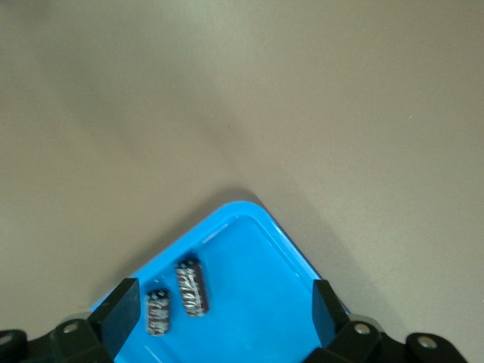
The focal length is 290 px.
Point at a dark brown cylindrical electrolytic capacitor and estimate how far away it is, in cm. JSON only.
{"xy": [190, 283], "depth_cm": 33.1}
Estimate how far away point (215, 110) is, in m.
0.322
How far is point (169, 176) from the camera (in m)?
0.339
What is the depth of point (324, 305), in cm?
12.6
